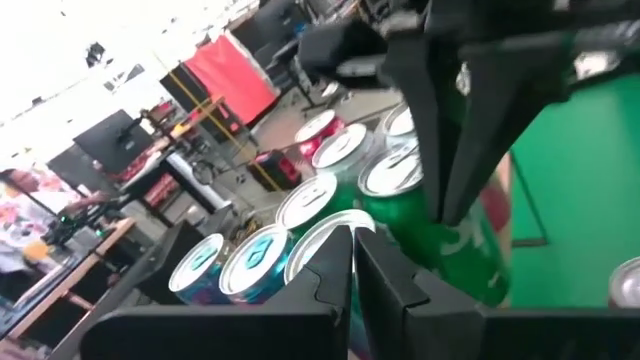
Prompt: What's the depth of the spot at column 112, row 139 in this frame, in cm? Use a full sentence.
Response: In camera coordinates, the spot at column 112, row 139 has a depth of 275.4 centimetres.

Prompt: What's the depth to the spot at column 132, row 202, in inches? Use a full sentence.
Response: Measured from the camera, the spot at column 132, row 202 is 117.9 inches away.

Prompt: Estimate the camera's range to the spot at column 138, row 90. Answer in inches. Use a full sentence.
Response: Measured from the camera, the spot at column 138, row 90 is 173.8 inches away.

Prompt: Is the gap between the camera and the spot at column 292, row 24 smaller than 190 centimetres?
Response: No

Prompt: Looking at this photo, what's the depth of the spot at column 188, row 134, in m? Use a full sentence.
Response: The camera sees the spot at column 188, row 134 at a depth of 3.884 metres.

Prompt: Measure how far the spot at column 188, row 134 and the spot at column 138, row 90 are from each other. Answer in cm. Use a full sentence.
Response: The real-world distance between the spot at column 188, row 134 and the spot at column 138, row 90 is approximately 126.3 centimetres.

